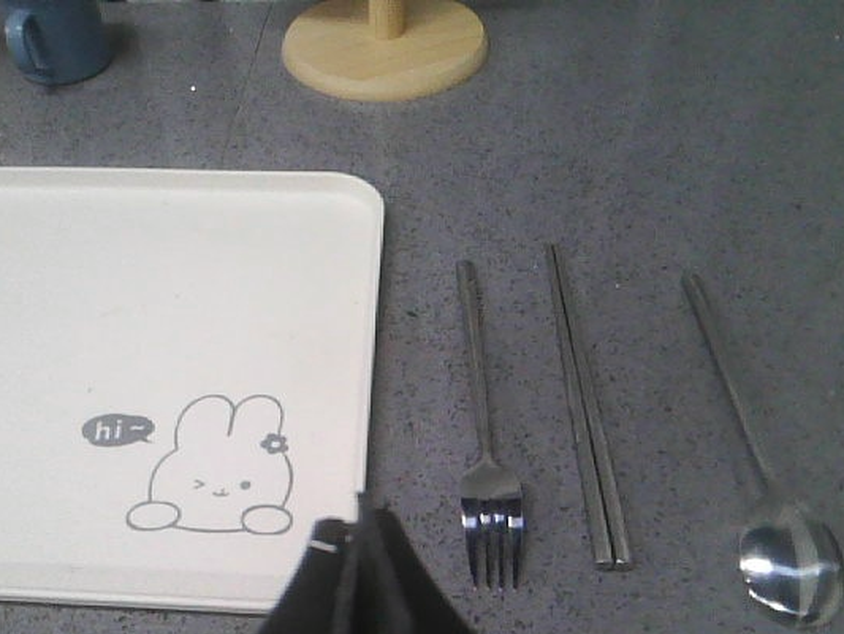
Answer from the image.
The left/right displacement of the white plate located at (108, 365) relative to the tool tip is 118 mm to the left.
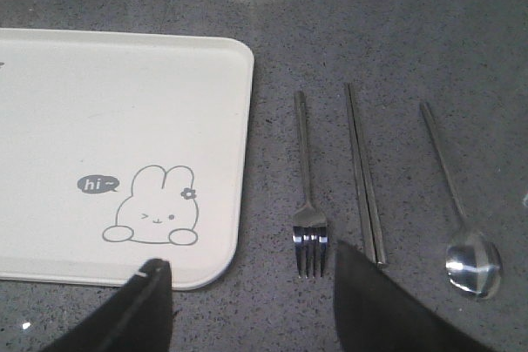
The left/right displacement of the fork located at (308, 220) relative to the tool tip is 40 mm to the right.
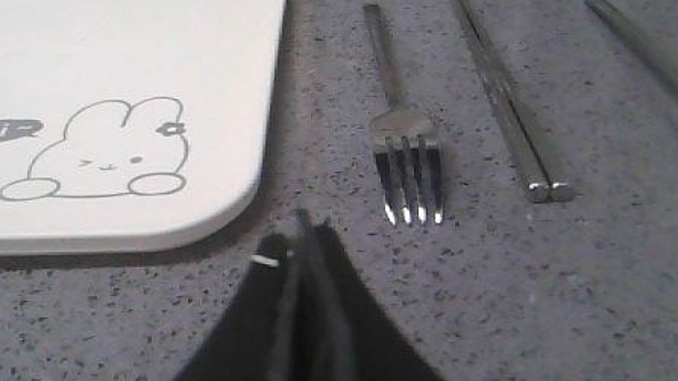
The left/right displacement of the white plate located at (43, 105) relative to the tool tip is 110 mm to the left.
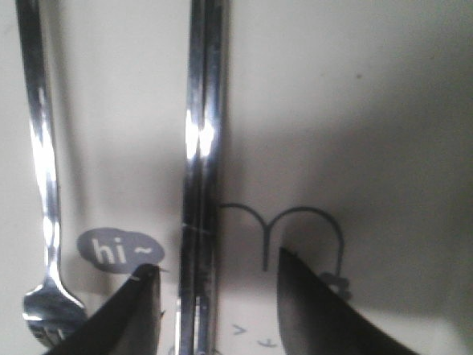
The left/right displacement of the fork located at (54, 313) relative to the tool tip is 57 mm to the left.
